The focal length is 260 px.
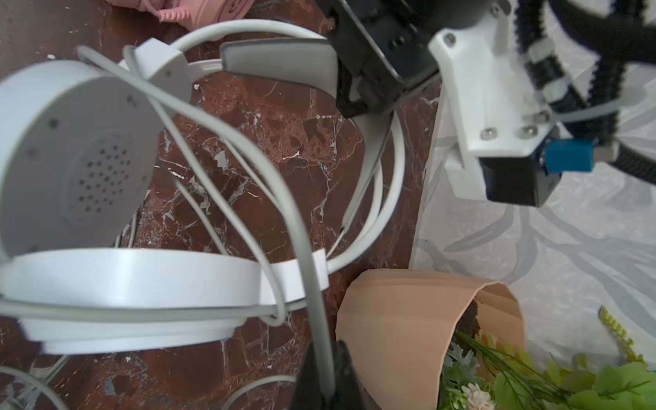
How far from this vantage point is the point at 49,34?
0.220 m

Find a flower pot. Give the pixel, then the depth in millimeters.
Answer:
(425,321), 278 millimeters

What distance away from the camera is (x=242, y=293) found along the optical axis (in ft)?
0.368

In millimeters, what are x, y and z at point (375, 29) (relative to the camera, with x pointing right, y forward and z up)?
(20, 115, 72)

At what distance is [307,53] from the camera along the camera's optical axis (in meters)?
0.183

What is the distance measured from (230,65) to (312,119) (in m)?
0.201

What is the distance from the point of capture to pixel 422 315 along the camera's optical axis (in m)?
0.286

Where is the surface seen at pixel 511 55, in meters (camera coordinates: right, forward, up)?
(0.084, 0.123, 0.065)

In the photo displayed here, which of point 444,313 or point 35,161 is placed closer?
point 35,161

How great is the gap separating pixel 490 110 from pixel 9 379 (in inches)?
15.56

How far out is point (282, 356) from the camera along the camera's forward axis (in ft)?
1.172

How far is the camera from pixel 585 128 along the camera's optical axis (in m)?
0.115

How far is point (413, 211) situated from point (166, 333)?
0.469 meters

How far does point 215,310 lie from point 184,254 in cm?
2.4

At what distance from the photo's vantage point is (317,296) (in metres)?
0.082

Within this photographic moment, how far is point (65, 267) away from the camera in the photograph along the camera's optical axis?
0.084 meters

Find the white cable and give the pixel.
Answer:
(306, 248)

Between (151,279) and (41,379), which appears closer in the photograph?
(151,279)
